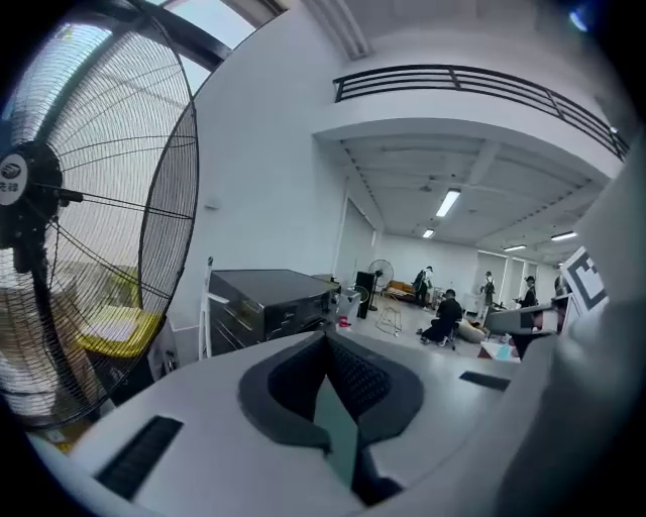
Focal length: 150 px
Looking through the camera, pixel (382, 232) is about 622.3 centimeters away.
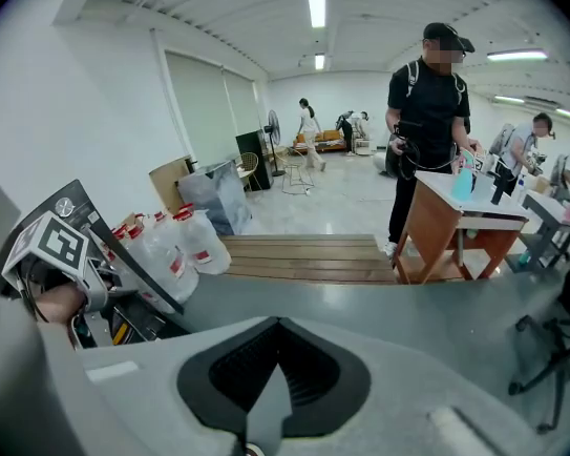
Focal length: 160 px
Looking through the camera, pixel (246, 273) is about 104.8 centimeters away.
